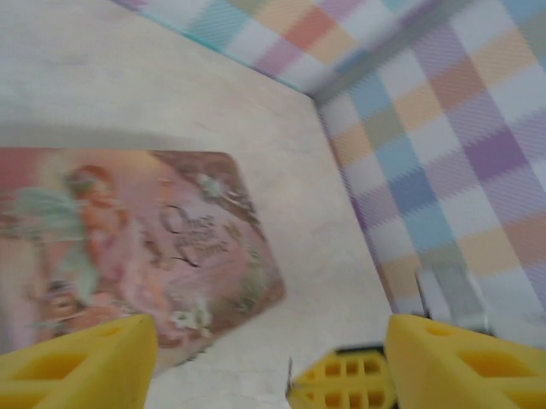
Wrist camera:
**Question:** I need to know: is the surface at <151, 385> nearer the camera than the surface at <420, 227> is? Return a boolean.
**Answer:** true

**Question:** distance camera the surface at <253, 124>
Report lengths in inches. A rough figure will do.
**Answer:** about 24 in

**Question:** Work out how far the surface at <151, 385> is from the surface at <270, 127>. Report lengths in inches. A rough figure will do.
**Answer:** about 19 in

**Question:** depth from camera for the surface at <461, 260>
Report lengths in inches. A rough figure will do.
**Answer:** about 28 in

